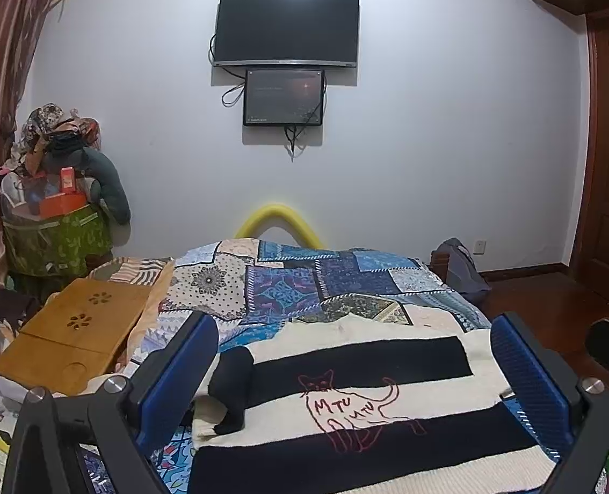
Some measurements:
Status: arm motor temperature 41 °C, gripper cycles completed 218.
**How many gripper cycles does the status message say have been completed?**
The status message says 218 gripper cycles have been completed.

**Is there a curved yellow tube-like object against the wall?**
Yes, there is.

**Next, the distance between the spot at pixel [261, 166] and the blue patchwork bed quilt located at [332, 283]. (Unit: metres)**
0.98 m

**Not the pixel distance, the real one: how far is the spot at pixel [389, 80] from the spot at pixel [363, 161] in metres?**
0.47 m

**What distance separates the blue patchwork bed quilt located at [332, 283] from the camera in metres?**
0.91 m

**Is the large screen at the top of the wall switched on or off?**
The large screen looks switched off, as it is dark.

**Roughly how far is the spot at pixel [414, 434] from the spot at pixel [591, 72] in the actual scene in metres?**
2.57 m

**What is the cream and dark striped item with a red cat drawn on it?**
It is a knitted sweater.

